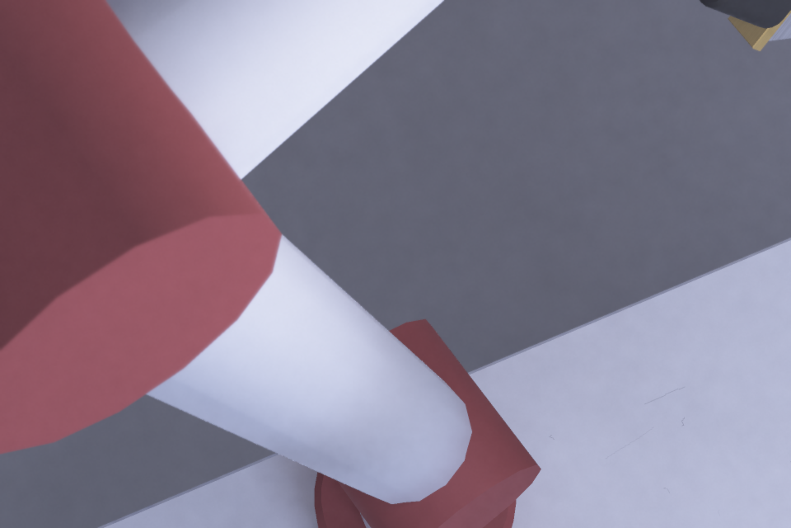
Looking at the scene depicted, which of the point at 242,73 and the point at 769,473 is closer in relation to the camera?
the point at 242,73

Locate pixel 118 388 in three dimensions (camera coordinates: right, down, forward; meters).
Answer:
(-0.065, 0.029, 0.420)

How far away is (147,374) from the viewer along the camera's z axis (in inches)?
16.72

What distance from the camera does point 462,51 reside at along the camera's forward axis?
199.6cm

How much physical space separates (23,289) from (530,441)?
67.3 cm

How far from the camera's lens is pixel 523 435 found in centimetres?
101.1

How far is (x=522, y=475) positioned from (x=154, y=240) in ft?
1.665

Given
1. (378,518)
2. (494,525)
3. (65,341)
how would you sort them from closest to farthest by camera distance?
(65,341), (378,518), (494,525)

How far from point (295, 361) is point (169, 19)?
14.9 centimetres

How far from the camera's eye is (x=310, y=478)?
100.3 cm

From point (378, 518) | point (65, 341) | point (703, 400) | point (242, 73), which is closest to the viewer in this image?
point (65, 341)

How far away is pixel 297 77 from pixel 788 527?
616mm

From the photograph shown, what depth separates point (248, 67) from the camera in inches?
17.27

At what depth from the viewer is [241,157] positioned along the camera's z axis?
442 mm

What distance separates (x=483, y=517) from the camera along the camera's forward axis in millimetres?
875

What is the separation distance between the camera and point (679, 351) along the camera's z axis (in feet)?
3.377

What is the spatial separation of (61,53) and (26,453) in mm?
1498

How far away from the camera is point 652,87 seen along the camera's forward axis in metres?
1.980

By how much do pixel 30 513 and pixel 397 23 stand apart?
138.3 centimetres

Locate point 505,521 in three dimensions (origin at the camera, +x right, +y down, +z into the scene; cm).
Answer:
(5.9, 13.7, 95.8)

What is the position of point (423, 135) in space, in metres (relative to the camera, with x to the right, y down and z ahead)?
(0.031, -0.140, 1.959)

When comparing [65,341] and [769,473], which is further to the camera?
[769,473]
